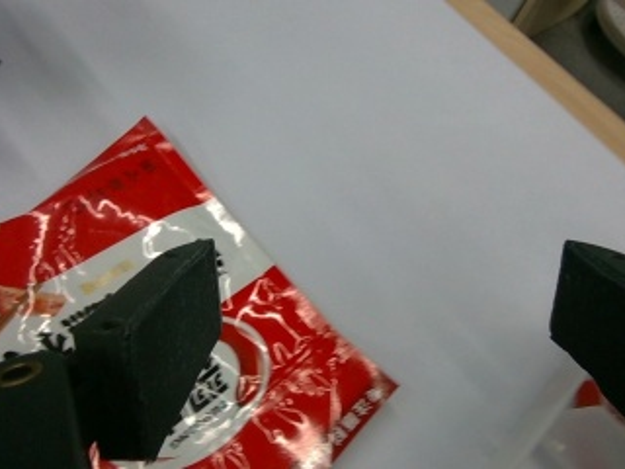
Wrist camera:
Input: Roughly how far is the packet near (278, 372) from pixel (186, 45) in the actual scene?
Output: ~25.8 centimetres
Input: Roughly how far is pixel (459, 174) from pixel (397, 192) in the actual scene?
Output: ~5.8 centimetres
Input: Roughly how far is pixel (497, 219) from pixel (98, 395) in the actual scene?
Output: ~29.6 centimetres
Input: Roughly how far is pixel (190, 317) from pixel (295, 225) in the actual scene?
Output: ~19.4 centimetres
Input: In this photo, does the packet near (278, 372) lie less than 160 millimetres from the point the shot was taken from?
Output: No
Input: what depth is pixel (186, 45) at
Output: ~33.7 centimetres
